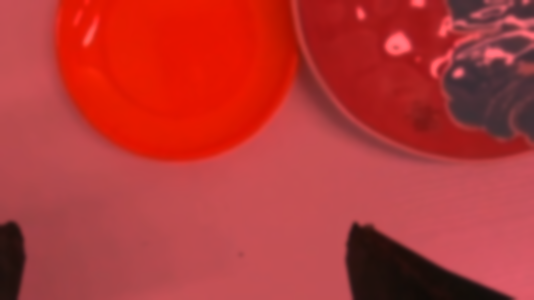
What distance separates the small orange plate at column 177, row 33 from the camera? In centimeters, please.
35.0
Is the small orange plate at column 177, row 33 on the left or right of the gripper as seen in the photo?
left
